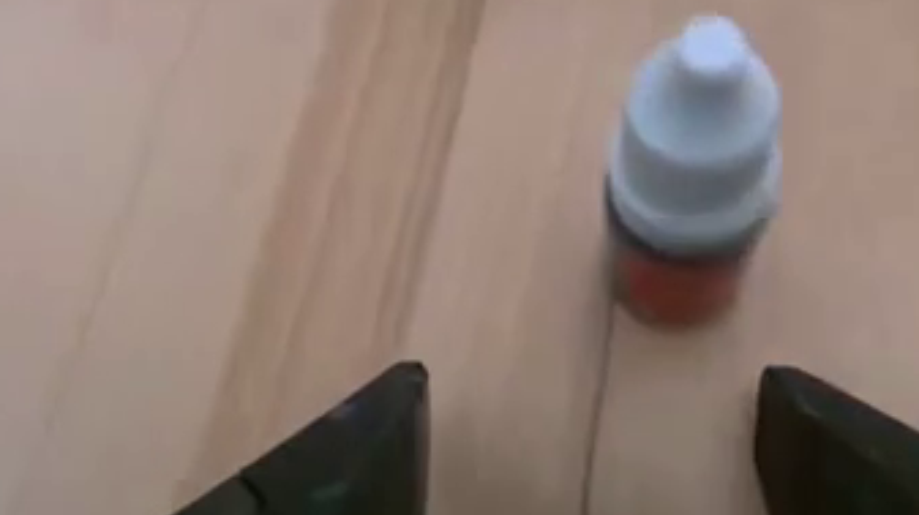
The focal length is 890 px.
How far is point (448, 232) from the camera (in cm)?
12.0
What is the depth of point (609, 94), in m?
0.13
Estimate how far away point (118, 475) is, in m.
0.11
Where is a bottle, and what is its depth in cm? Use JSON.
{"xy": [694, 175], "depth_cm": 8.2}
